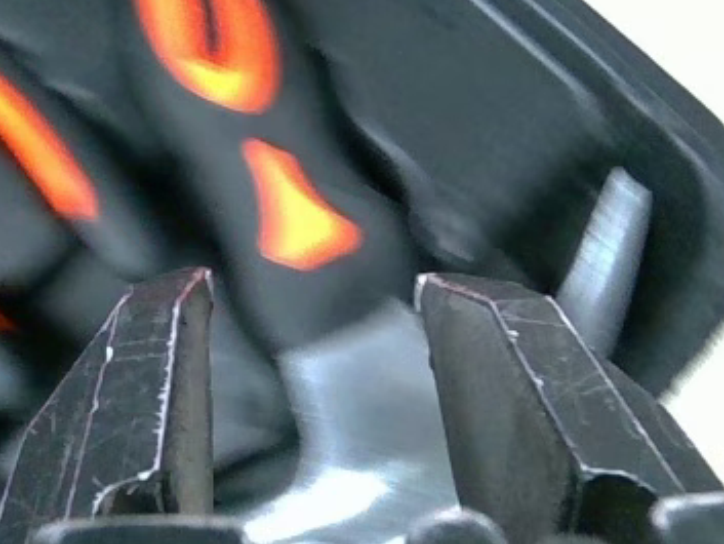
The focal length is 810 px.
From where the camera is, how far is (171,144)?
14.5 cm

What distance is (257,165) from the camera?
0.461 ft

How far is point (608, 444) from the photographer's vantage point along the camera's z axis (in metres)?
0.068

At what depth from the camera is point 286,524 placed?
0.469 ft

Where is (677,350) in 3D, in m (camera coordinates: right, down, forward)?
(0.053, 0.013, 0.145)

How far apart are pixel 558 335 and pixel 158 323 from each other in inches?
1.55

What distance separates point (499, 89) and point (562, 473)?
0.300 ft

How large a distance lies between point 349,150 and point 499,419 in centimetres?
7.7

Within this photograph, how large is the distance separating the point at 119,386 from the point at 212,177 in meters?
0.077

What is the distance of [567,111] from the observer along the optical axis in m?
0.144

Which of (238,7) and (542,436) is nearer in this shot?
(542,436)

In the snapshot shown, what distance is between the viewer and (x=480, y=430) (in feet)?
0.283

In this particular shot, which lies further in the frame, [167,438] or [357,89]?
[357,89]

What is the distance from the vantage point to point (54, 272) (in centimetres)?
14.6

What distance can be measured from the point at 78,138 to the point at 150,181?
0.051ft

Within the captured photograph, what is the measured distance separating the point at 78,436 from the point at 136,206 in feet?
0.287

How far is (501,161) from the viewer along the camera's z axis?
5.58 inches

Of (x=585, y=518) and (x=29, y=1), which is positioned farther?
(x=29, y=1)

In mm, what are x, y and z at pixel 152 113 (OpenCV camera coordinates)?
(-38, -29, 145)

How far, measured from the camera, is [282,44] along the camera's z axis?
15.0 cm

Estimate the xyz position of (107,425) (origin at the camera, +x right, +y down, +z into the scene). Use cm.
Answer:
(-2.1, 1.3, 6.5)
